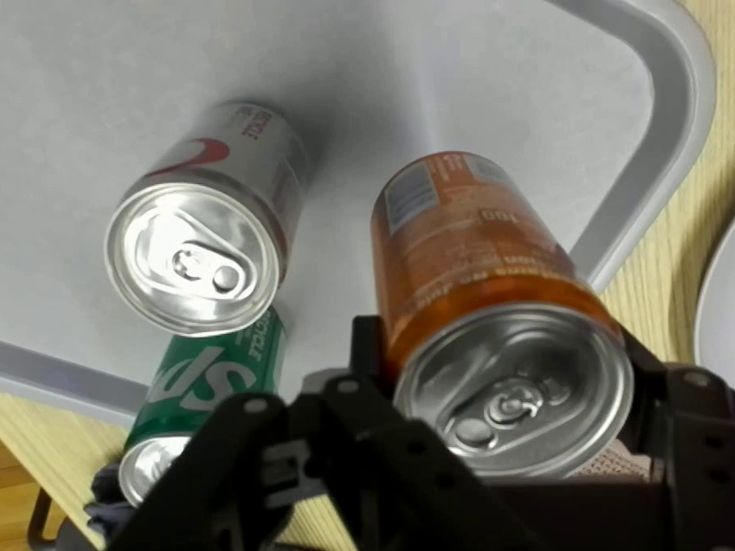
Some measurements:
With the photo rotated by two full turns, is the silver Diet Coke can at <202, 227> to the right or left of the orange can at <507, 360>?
Left
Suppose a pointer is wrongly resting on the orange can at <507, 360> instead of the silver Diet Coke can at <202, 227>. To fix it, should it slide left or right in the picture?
Left
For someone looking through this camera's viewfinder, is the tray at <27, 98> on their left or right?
Left
